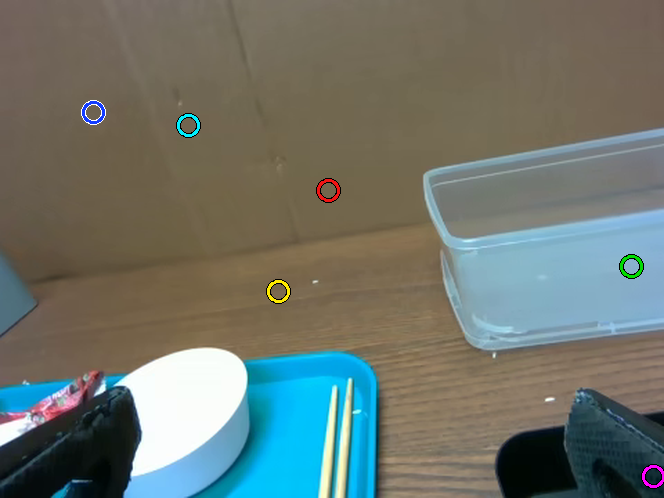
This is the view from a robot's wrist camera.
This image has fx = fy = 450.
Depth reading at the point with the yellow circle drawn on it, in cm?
It's 54.4 centimeters away.

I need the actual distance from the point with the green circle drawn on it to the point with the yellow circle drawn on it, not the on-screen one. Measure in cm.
They're about 36.3 centimeters apart.

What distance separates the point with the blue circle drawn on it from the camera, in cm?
Close to 60.2 centimeters.

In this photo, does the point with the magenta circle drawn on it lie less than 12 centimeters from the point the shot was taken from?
yes

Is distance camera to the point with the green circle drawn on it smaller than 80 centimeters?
yes

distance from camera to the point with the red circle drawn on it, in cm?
Estimated at 62.0 centimeters.

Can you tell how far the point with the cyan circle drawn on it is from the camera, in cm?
Maybe 59.6 centimeters.

